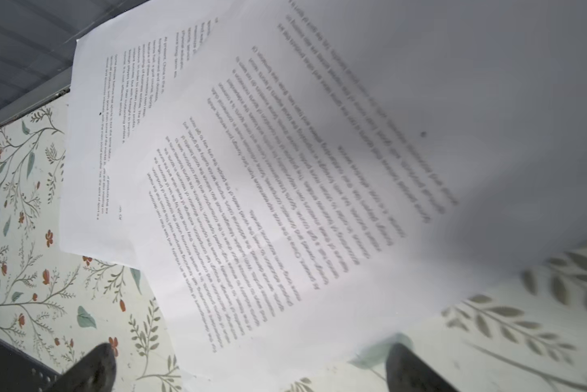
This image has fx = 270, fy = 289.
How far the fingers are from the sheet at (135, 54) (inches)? 9.7 in
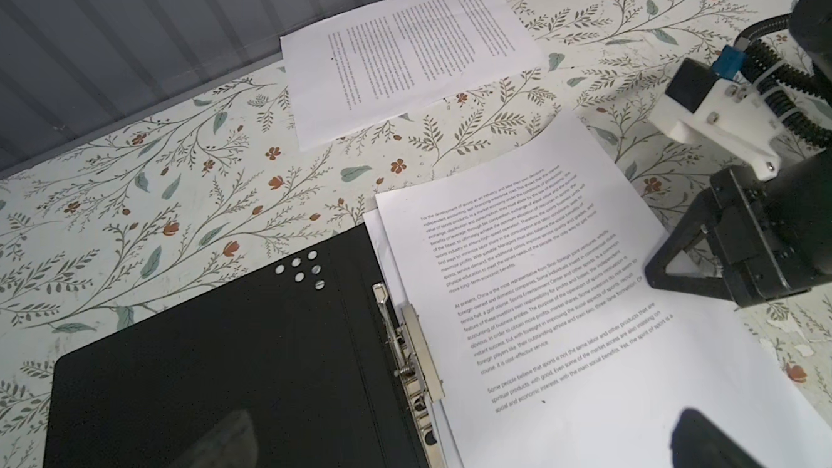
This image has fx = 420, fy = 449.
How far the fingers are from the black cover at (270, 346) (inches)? 11.6 in
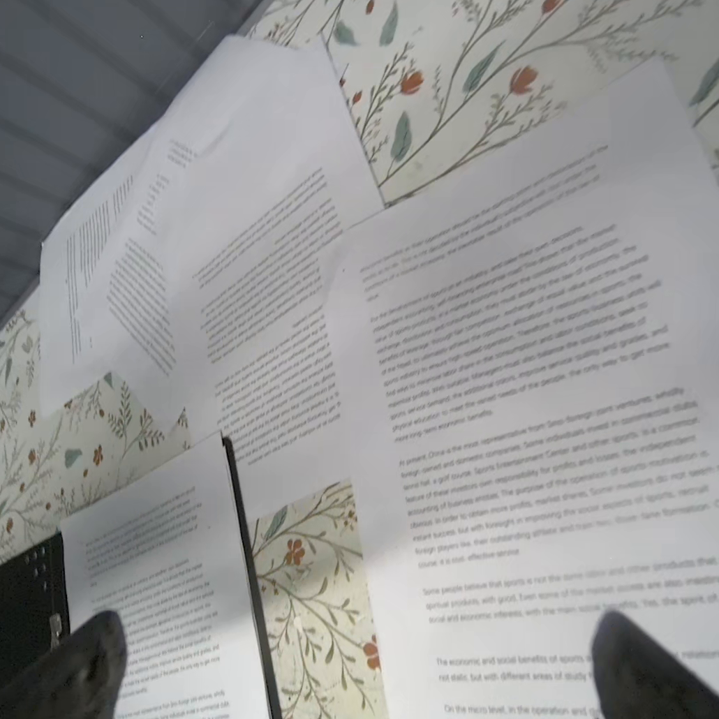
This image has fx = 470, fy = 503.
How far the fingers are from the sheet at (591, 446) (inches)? 6.4 in
